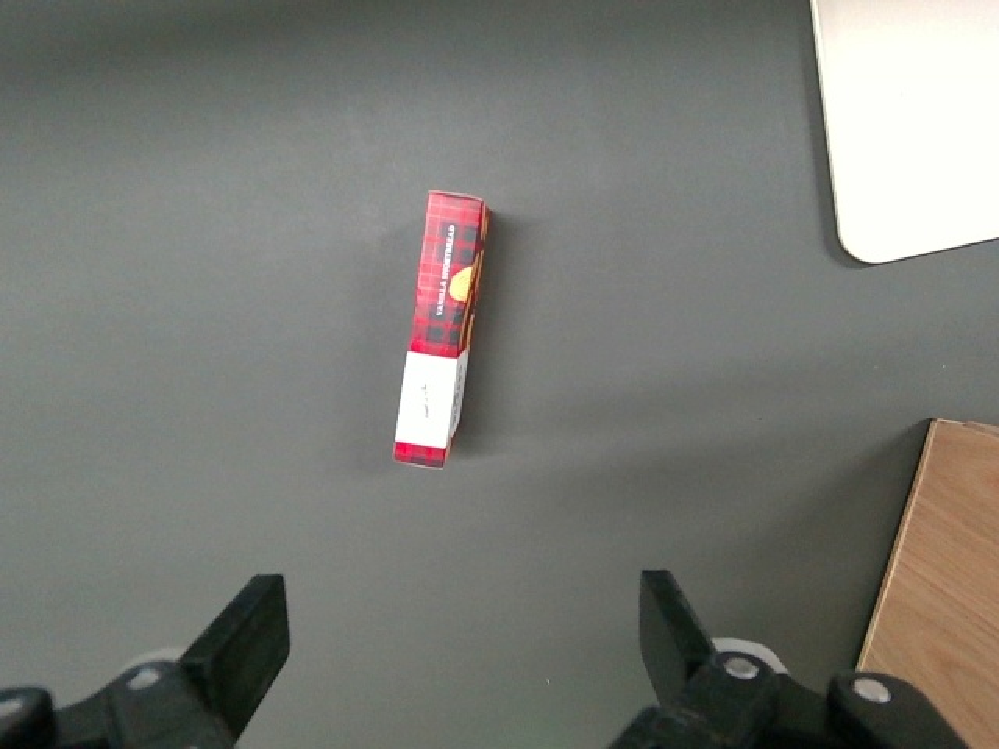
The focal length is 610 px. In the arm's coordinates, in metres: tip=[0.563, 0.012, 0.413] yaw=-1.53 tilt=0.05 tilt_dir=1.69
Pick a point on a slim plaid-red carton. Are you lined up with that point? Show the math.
Slim plaid-red carton: at (431, 397)
Spot straight below the gripper: (508, 364)
Gap right in the picture ≈ -0.058 m
Gap up in the picture ≈ -0.012 m
Picture right, in the arm's axes = (cos(yaw), sin(yaw)) = (cos(-1.53), sin(-1.53)) = (0.041, -0.999)
Picture up, in the arm's axes = (-sin(yaw), cos(yaw)) = (0.999, 0.041)
Move = gap right * picture right + gap up * picture up = -0.058 * (0.041, -0.999) + (-0.012) * (0.999, 0.041) = (-0.014, 0.057) m
New position = tip + move = (0.563, 0.012) + (-0.014, 0.057) = (0.549, 0.069) m
Distance to move = sqrt((-0.014)^2 + 0.057^2) = 0.059 m
Lined up (within 0.02 m)? 0.059 >= 0.02, so no
